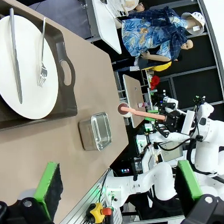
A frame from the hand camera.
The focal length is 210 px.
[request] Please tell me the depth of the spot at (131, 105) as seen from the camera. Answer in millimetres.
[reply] 2296mm
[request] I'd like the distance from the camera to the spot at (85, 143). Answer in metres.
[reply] 0.690m
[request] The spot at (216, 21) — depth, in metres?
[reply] 3.924m
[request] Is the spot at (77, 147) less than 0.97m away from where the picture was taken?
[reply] yes
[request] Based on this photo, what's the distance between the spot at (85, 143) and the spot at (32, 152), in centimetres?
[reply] 26.0cm
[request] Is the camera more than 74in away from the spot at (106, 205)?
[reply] no
